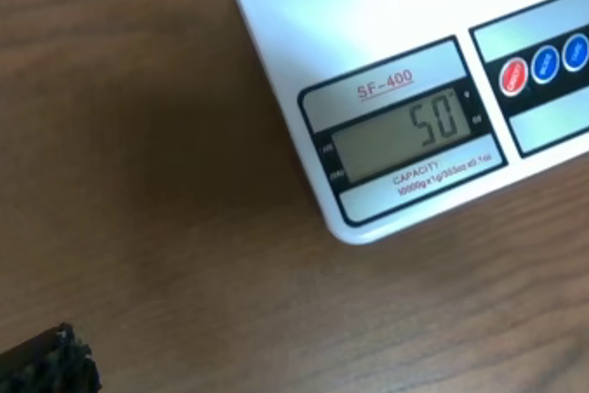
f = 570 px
Does the scale @ (466, 66) have to shift right or left so it's in the horizontal middle of the photo?
A. left B. right
Answer: A
Does the display have a width smaller than 8 millimetres?
A. No B. Yes
Answer: A
In the image, to move the scale @ (466, 66) to the display, is the direction down or up?
A. down B. up
Answer: A
